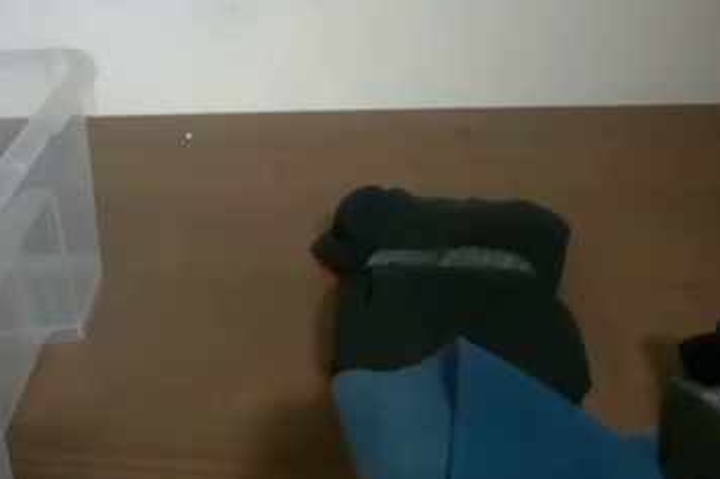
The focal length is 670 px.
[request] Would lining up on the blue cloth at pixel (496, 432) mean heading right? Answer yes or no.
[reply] Yes.
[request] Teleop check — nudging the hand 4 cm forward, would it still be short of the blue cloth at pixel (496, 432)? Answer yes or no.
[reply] Yes.
